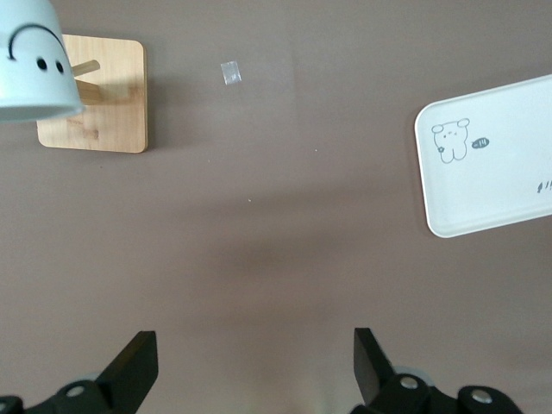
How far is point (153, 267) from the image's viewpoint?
562 millimetres

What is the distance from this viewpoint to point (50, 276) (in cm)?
56.2

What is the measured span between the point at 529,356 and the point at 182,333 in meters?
0.64

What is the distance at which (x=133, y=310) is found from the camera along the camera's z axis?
0.58 m

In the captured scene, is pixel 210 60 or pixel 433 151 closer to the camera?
pixel 210 60

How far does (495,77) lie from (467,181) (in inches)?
6.34

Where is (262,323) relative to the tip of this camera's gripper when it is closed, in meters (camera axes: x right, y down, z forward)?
(-0.018, 0.136, 0.426)

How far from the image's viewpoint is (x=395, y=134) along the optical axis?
0.52 meters

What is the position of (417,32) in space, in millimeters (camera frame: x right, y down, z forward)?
(204, -262, 486)

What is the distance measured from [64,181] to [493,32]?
69.3 centimetres

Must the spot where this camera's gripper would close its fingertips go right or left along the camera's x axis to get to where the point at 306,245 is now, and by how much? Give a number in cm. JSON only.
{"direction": "right", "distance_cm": 5.7}

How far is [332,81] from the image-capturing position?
0.50 m

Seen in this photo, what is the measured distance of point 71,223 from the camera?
1.778 feet

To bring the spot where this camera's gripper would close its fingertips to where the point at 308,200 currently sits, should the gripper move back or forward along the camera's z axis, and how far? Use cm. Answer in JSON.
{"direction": "forward", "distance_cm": 37.6}

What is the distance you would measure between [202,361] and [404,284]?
1.275 feet

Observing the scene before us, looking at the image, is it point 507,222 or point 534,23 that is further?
point 507,222

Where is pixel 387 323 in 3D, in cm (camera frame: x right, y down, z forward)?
(19.5, 20.2, 59.5)

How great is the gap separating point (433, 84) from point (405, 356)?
1.549ft

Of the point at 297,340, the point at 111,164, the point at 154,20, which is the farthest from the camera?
the point at 297,340

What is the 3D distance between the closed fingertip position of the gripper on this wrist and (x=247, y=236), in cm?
39.1

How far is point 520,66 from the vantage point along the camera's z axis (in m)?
0.50

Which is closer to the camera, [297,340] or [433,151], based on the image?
[433,151]

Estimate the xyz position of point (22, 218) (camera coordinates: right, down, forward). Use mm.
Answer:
(-416, 13, 538)

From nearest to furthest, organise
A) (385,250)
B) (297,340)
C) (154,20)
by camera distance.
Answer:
1. (154,20)
2. (385,250)
3. (297,340)

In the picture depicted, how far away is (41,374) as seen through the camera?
0.60m

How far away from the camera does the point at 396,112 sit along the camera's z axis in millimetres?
511

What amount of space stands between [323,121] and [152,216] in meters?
0.31
